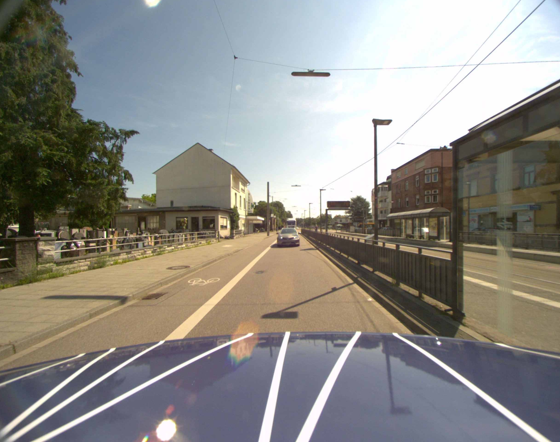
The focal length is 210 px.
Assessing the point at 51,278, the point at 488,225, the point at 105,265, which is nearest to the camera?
the point at 51,278

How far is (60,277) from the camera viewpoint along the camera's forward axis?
6223mm

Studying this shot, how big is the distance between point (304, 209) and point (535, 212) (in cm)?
2908

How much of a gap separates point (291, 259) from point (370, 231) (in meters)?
29.4

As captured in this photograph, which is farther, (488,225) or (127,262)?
(488,225)

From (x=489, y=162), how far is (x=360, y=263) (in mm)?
5139

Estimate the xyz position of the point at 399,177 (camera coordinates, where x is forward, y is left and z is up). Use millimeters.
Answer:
(45024, -26077, 9392)

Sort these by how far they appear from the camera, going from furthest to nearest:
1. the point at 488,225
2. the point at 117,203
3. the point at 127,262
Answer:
the point at 488,225
the point at 117,203
the point at 127,262

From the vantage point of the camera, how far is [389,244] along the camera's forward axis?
65.0ft

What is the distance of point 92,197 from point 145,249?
319 cm

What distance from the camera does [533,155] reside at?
282cm

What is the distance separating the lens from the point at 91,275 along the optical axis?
7.01 m

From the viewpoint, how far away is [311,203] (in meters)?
28.5

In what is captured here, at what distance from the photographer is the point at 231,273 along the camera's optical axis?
304 inches

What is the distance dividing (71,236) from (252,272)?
39.8 ft

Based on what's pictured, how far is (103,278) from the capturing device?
6.64m

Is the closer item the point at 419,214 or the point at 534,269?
the point at 534,269

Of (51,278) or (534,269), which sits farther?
(534,269)

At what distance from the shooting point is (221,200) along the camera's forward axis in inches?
1172

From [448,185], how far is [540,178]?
1555 cm

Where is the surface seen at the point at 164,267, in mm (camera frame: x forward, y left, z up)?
(8477, 4612, -1869)

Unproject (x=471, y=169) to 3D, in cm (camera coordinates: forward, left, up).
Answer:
(279, -263, 70)

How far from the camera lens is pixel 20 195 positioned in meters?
8.59
